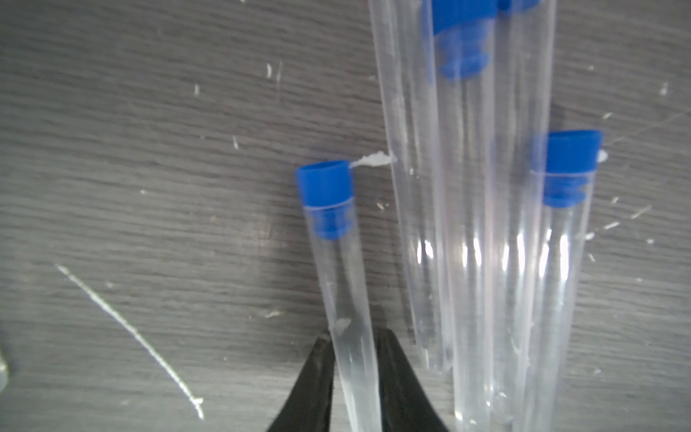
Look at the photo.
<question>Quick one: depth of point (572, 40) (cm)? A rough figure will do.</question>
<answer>7</answer>
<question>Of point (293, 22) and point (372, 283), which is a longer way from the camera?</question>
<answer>point (372, 283)</answer>
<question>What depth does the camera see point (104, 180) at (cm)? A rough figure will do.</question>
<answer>7</answer>
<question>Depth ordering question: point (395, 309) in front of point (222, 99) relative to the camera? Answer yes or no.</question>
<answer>no</answer>
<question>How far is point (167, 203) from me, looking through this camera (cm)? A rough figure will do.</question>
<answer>8</answer>
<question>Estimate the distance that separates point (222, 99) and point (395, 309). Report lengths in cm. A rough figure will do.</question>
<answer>9</answer>
